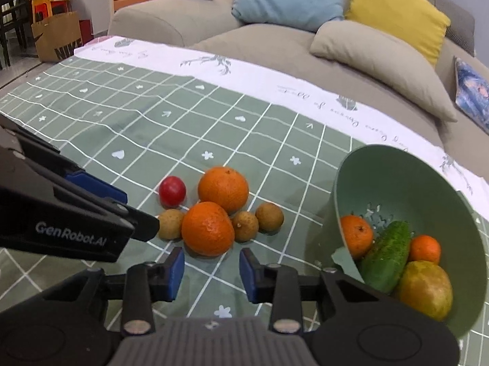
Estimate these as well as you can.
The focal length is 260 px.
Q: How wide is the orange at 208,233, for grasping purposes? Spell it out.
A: Four centimetres.
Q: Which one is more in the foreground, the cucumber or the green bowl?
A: The cucumber.
